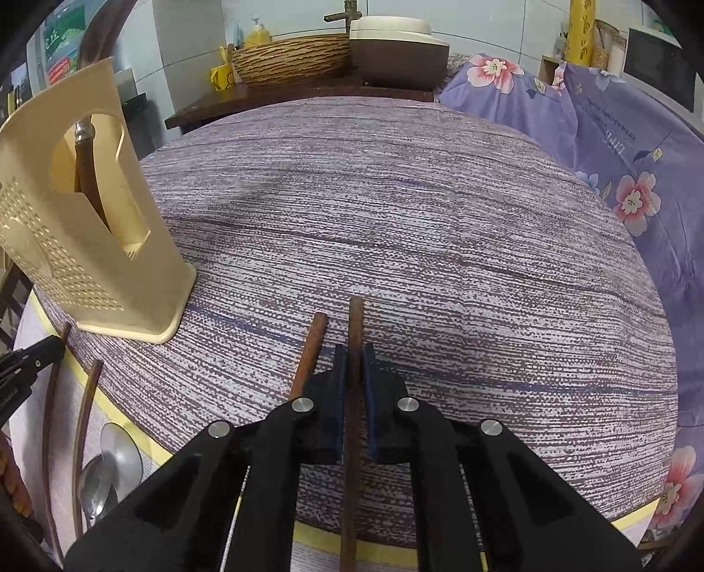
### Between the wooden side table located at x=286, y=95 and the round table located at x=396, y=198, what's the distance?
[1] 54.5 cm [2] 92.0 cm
1

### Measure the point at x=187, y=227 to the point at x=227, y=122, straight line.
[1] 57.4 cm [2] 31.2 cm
2

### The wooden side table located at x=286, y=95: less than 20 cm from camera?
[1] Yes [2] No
2

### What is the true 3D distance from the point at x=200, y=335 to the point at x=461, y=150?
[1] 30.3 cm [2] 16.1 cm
1

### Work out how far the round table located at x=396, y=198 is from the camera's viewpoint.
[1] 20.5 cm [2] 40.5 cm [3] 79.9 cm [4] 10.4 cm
1

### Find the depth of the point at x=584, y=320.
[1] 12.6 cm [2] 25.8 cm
1

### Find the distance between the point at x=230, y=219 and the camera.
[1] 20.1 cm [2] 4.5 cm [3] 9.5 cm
1

